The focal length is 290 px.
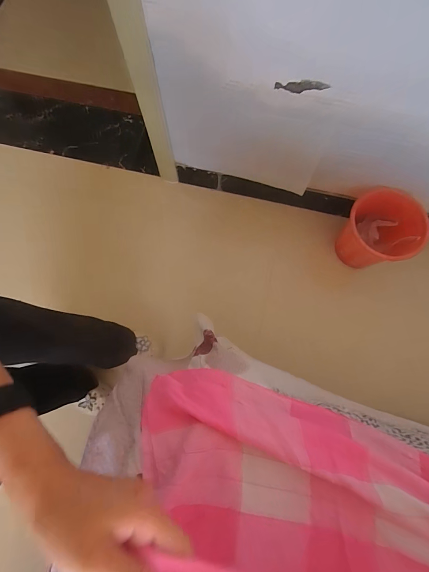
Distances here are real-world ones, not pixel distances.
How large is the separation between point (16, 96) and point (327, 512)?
188.9 cm

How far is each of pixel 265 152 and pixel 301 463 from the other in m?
0.843

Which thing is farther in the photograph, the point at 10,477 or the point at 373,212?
the point at 373,212

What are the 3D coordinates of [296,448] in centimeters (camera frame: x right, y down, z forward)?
(13.2, 25.9, 48.3)

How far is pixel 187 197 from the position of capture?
1260 millimetres

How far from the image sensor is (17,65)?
5.837 feet

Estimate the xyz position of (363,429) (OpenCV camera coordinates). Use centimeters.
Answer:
(27.8, 26.5, 56.0)

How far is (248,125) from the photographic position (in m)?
0.852

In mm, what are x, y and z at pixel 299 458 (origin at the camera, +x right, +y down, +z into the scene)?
(134, 270, 473)

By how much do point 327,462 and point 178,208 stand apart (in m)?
1.077

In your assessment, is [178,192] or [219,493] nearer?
[219,493]

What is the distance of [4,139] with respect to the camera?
1.279m

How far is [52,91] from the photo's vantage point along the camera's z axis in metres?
1.430

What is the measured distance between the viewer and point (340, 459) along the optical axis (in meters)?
0.492

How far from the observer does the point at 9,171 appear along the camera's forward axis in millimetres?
1294

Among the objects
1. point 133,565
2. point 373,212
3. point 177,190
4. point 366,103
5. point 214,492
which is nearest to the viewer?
point 133,565

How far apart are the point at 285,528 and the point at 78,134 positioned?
4.987 feet

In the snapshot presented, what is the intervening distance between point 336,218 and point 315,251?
157 millimetres

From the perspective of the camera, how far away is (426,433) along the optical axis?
64.3 centimetres

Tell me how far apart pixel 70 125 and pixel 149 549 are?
1.564 meters

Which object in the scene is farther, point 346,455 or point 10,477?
point 346,455

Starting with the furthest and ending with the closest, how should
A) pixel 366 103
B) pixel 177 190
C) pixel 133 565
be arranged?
1. pixel 177 190
2. pixel 366 103
3. pixel 133 565

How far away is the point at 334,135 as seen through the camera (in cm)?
79.8
